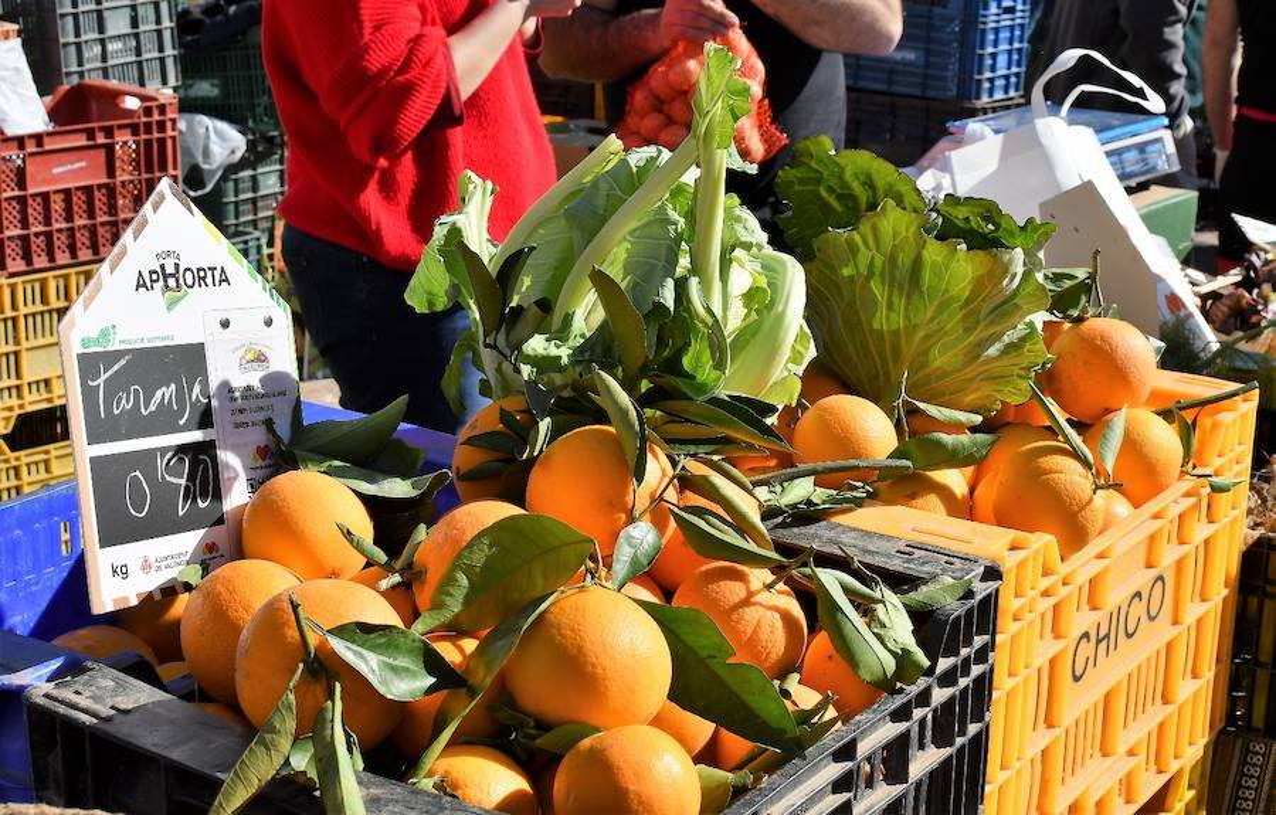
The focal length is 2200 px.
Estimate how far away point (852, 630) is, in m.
1.319
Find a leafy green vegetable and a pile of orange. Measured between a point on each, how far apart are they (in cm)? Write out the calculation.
Leafy green vegetable: at (633, 260), depth ~ 148.9 cm
Pile of orange: at (1025, 442), depth ~ 158.4 cm
Offset across the image ~ 30.9 cm
Depth offset = 158.4 - 148.9 = 9.5 cm
Total distance = sqrt(offset across the image**2 + depth offset**2) = sqrt(30.9**2 + 9.5**2) = 32.3 cm
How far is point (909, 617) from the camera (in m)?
1.366
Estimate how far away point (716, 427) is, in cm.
143.6
